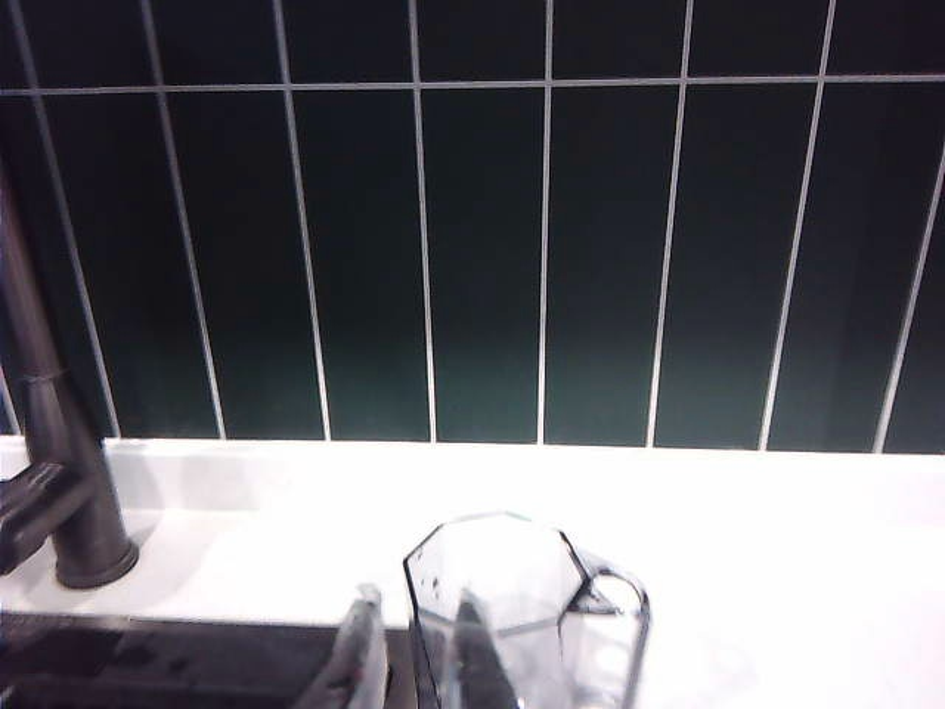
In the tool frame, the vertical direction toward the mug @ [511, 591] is down.
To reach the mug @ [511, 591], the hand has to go right.
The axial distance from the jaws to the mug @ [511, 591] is 13.1 centimeters.
